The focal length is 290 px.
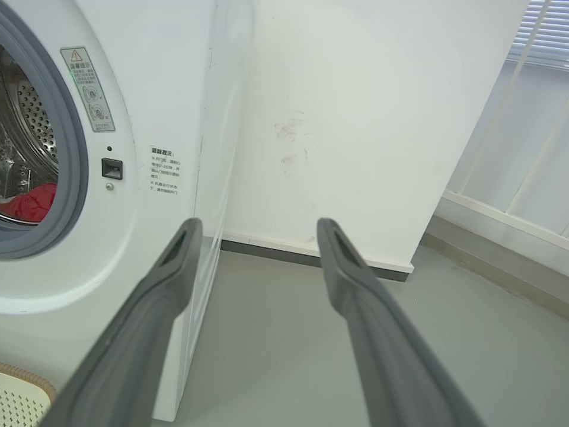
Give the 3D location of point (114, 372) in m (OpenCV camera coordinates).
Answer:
(-0.035, 0.033, 0.057)

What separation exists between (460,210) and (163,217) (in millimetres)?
1631

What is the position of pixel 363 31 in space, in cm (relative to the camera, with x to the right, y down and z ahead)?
(21.3, -49.5, 80.5)

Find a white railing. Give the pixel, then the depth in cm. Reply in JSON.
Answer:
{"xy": [547, 147], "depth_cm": 130.5}

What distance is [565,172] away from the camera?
4.260ft

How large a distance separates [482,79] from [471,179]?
2.496 ft

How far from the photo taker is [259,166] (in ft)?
3.114

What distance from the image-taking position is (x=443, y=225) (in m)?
1.588

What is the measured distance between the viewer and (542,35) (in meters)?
1.204

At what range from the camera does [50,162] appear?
643mm

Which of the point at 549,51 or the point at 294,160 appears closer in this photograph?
the point at 294,160

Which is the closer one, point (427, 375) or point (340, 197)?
point (427, 375)

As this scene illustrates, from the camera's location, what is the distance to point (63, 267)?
372mm

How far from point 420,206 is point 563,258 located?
0.867 m

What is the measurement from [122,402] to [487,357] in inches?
42.94

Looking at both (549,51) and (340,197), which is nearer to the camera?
(340,197)

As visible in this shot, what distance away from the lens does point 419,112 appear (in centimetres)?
90.3

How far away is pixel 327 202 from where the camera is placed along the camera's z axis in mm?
1005
